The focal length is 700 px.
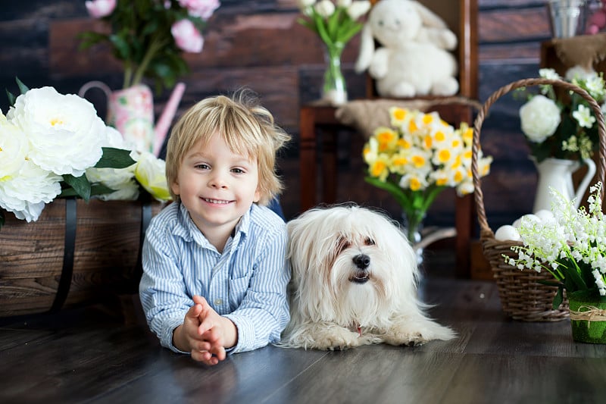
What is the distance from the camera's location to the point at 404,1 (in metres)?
2.49

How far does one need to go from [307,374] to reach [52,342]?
608mm

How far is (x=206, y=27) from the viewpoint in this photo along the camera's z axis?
3.12 metres

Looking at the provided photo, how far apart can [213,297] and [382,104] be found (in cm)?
113

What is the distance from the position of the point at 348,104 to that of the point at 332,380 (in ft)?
4.47

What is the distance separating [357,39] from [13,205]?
188 centimetres

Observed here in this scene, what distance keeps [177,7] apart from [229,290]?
1571 mm

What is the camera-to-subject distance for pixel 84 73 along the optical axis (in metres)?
3.29

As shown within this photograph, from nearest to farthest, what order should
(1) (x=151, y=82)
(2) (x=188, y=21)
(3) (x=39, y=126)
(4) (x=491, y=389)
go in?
(4) (x=491, y=389), (3) (x=39, y=126), (2) (x=188, y=21), (1) (x=151, y=82)

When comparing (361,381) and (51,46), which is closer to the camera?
(361,381)

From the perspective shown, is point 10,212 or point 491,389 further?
point 10,212

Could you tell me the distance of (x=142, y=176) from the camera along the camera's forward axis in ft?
5.37

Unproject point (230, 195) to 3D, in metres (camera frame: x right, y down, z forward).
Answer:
(-0.14, -0.01, 1.38)

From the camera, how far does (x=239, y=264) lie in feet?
4.70

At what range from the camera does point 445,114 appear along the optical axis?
7.57 feet

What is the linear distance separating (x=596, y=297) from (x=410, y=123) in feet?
2.80

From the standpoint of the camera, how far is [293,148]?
3.04m

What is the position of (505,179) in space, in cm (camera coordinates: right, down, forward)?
(81, -9, 280)

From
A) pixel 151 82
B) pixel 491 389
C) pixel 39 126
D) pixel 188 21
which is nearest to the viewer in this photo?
pixel 491 389

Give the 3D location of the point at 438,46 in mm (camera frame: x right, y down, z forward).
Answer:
(488, -561, 2535)

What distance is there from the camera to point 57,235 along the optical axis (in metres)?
1.50

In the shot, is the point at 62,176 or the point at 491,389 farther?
the point at 62,176

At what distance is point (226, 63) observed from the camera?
3.13 meters
